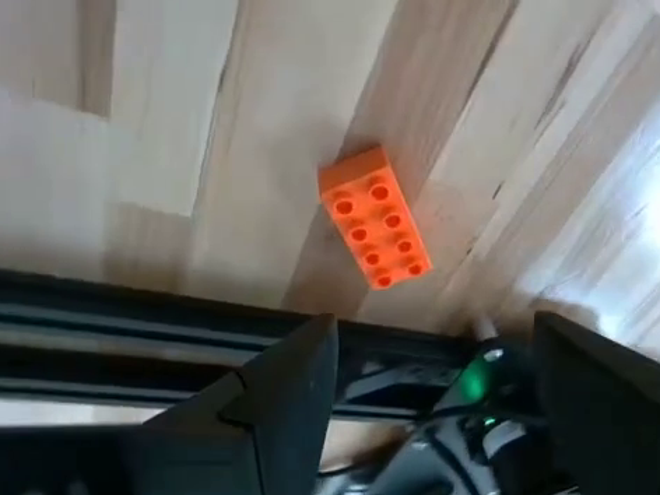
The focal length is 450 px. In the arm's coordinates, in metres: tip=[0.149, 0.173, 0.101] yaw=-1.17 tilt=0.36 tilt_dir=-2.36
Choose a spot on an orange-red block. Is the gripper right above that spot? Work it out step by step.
Orange-red block: at (362, 196)
Spot straight below the gripper: (386, 125)
Gap right in the picture ≈ -0.013 m
Gap up in the picture ≈ -0.023 m
Picture right, in the arm's axes = (cos(yaw), sin(yaw)) = (cos(-1.17), sin(-1.17)) = (0.390, -0.921)
Picture up, in the arm's axes = (-sin(yaw), cos(yaw)) = (0.921, 0.390)
Move = gap right · picture right + gap up · picture up = -0.013 · (0.390, -0.921) + (-0.023) · (0.921, 0.390) = (-0.026, 0.003) m
New position = tip + move = (0.149, 0.173) + (-0.026, 0.003) = (0.123, 0.176) m
Distance to move = √((-0.026)² + 0.003²) = 0.026 m
Lined up (within 0.02 m)? 0.026 ≥ 0.02, so no
